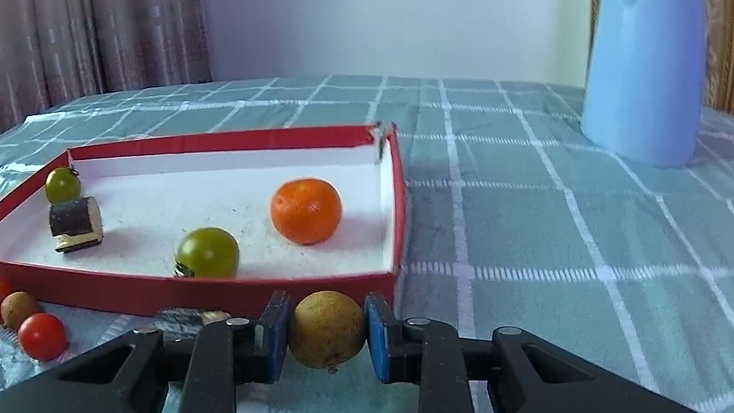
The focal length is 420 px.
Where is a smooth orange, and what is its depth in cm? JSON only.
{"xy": [304, 209], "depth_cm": 24.8}
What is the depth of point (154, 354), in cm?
8.0
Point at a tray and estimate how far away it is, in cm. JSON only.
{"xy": [158, 188], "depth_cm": 34.3}
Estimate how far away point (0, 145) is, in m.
0.554
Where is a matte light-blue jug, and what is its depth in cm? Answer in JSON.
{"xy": [647, 56], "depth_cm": 30.7}
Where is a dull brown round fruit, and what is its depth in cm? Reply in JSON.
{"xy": [326, 327], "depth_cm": 11.9}
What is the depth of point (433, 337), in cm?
8.9
